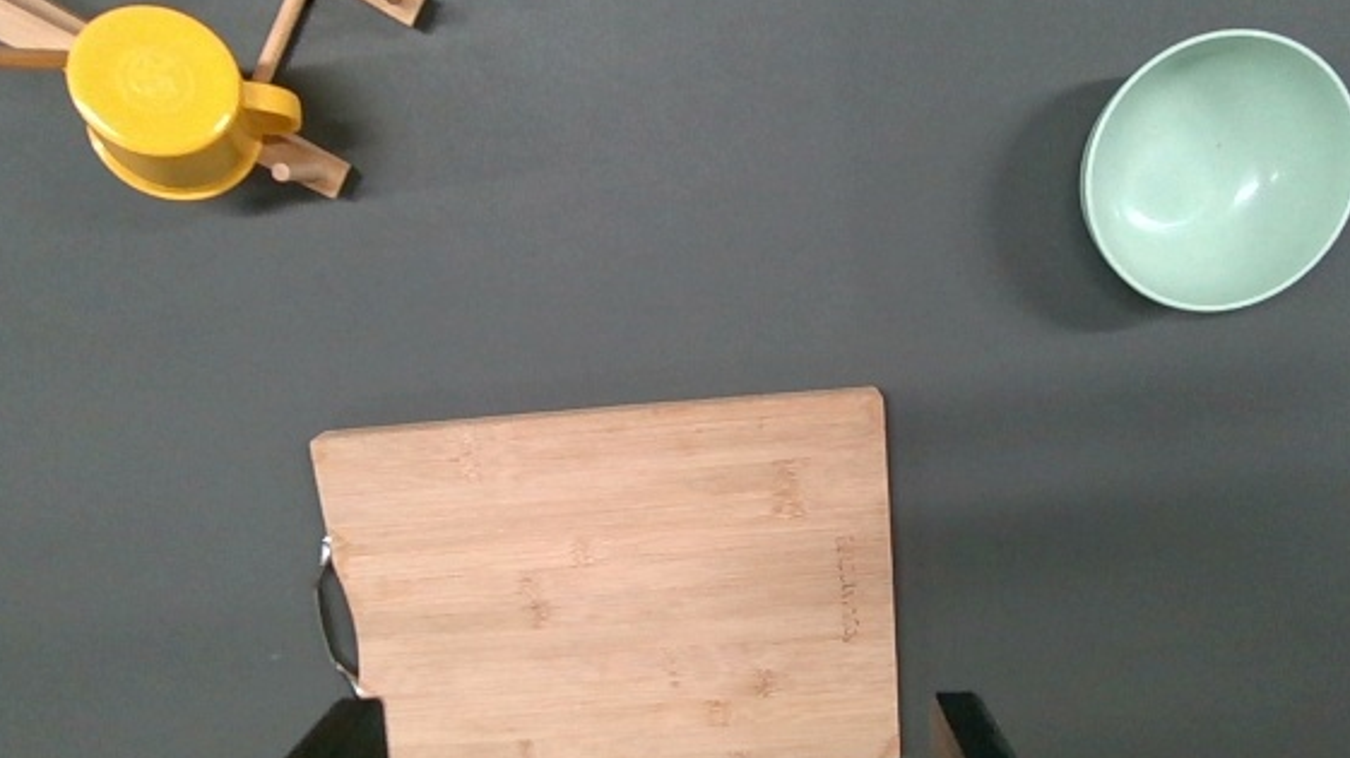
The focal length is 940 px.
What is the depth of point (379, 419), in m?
0.546
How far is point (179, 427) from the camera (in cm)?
54.9
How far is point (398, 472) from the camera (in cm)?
54.1
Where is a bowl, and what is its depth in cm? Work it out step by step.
Pixel: (1221, 176)
Edges: (1131, 77), (1314, 260)
Apparent span = √((1314 − 1131)² + (260 − 77)²) = 259 px
Actual span ≈ 13.1 cm
Depth = focal length × actual span / apparent span = 940 × 13.1 / 259 = 47.5 cm
